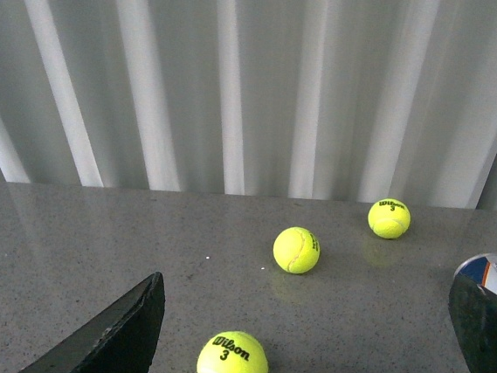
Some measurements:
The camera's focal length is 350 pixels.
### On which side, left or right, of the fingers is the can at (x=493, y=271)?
right

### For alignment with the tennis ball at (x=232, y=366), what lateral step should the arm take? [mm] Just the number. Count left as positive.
44

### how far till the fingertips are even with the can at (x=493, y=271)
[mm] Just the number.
204

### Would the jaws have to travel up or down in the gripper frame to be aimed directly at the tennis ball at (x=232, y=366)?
down

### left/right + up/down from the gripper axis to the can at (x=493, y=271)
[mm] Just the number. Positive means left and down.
(-221, 161)

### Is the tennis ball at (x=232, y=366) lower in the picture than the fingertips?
yes

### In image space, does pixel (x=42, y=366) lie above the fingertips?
no

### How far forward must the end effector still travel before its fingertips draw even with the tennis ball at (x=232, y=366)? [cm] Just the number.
12.6

